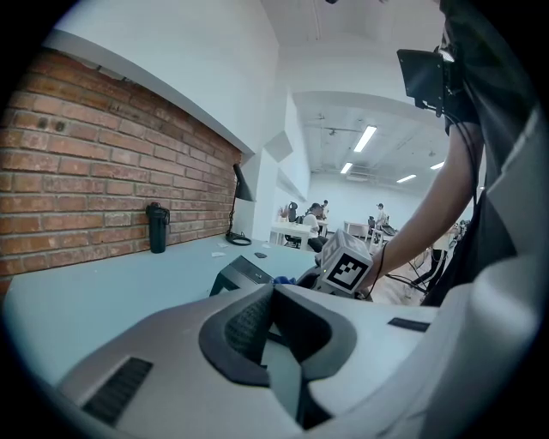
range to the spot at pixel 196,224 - 28.2in
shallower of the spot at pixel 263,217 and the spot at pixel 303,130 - The spot at pixel 263,217
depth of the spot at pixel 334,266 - 7.3in
